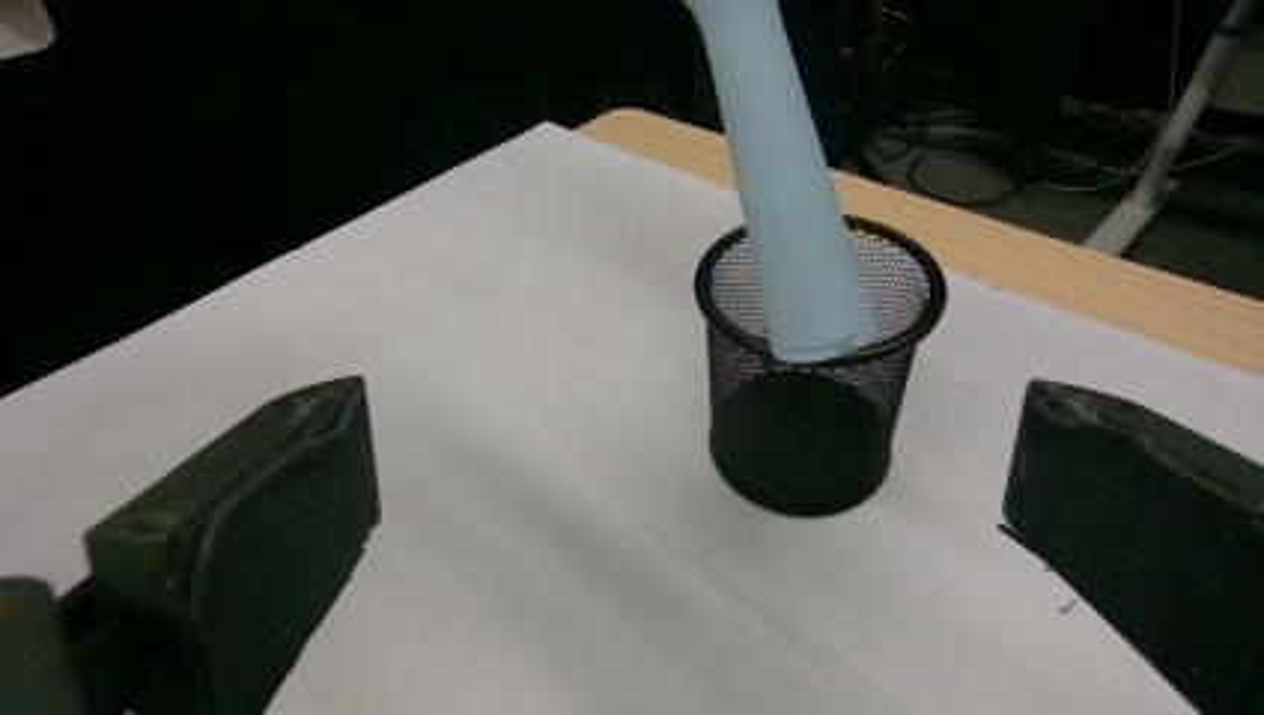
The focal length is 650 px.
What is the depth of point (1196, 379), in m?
0.309
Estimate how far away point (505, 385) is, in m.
0.355
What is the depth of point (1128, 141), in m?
1.604
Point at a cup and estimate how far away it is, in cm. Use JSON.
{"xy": [800, 415], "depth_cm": 24.0}
